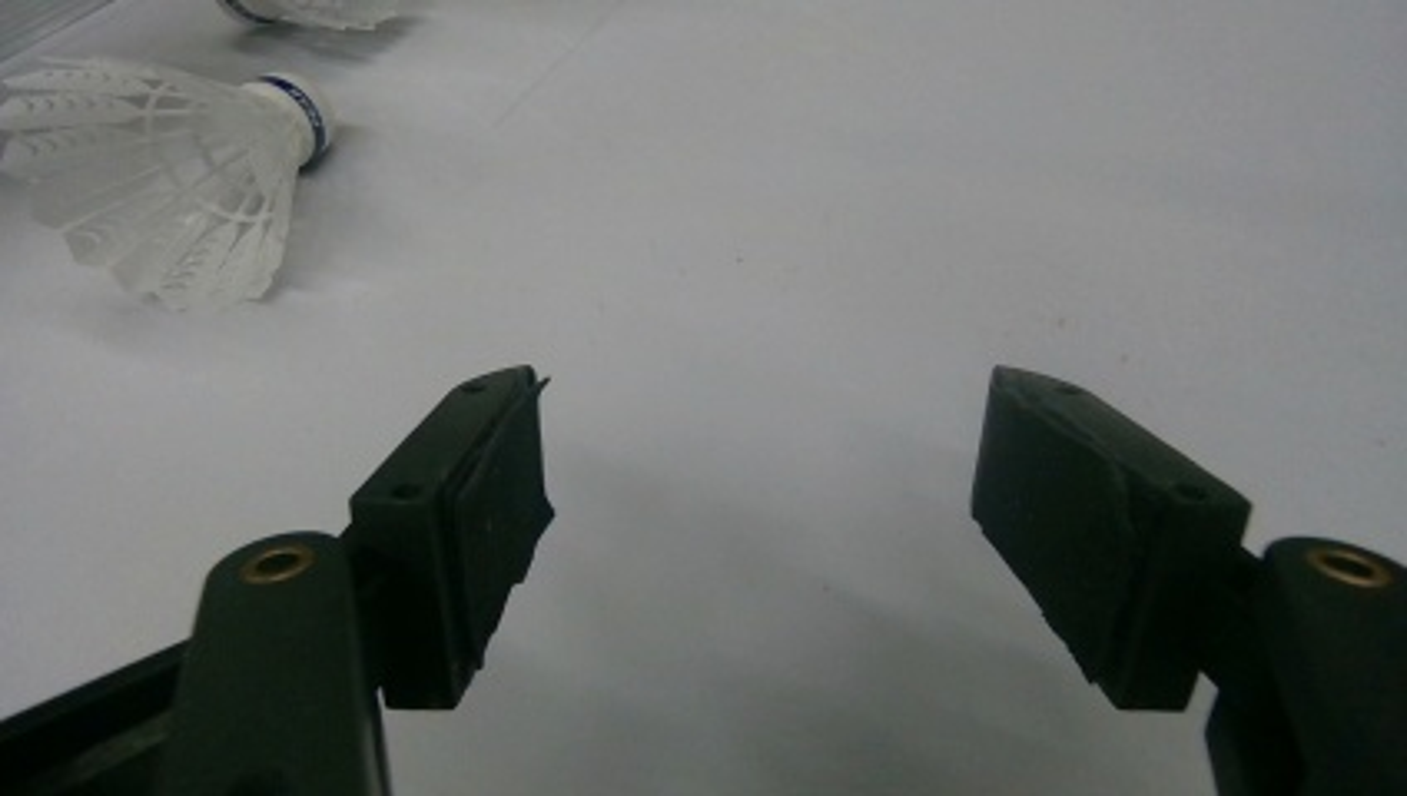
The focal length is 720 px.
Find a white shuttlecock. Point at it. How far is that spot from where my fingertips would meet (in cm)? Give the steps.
Where the fingertips would meet: pixel (759, 439), depth ~ 11.2 cm
White shuttlecock: pixel (157, 154), depth ~ 19.1 cm
Ahead = object depth - fingertip depth = 19.1 - 11.2 = 7.9 cm
Right of the fingertips ~ -15.4 cm
Down from the fingertips ~ -7.1 cm
Straight-line distance = sqrt(ahead**2 + right**2 + down**2) = sqrt(7.9**2 + (-15.4)**2 + (-7.1)**2) = 18.7 cm
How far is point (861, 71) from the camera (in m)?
0.228
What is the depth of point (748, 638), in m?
0.120
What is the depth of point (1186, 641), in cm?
7.1
